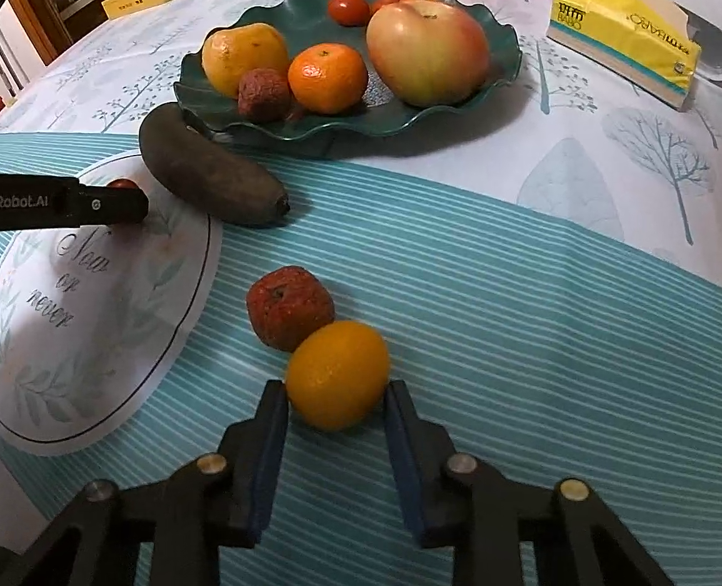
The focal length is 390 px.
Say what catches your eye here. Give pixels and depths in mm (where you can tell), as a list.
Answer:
- small orange citrus (336, 374): 108 mm
- yellow tissue box (624, 37)
- wrinkled red fruit (289, 308): 125 mm

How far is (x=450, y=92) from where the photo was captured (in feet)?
0.567

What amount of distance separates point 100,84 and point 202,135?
273mm

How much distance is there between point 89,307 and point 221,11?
40.5 cm

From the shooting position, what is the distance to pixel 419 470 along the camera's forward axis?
3.10 inches

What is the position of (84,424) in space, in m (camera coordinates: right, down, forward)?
(-0.125, 0.061, 0.133)

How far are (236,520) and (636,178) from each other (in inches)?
9.57

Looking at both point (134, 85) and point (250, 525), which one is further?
point (134, 85)

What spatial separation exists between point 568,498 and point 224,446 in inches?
3.21

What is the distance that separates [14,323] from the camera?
0.534ft

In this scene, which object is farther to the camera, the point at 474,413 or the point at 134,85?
the point at 134,85

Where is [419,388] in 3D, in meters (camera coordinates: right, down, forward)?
(0.021, 0.034, 0.134)

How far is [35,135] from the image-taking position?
10.97 inches

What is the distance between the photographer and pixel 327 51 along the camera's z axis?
0.590ft

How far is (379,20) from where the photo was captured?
0.162m

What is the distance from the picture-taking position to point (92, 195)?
0.128 m

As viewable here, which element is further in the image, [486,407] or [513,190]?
[513,190]

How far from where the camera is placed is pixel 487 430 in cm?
12.4
